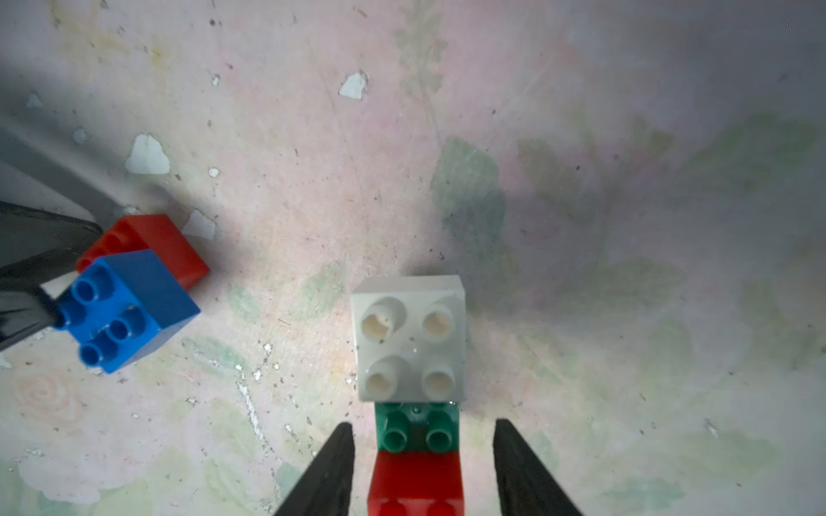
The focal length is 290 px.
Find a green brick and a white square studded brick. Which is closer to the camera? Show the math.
Green brick: at (414, 427), depth: about 10.8 cm
White square studded brick: at (408, 312), depth: about 7.8 cm
Depths: 7.8 < 10.8
Closer to the camera: white square studded brick
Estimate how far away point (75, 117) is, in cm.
13.3
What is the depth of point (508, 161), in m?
0.127
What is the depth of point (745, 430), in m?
0.144
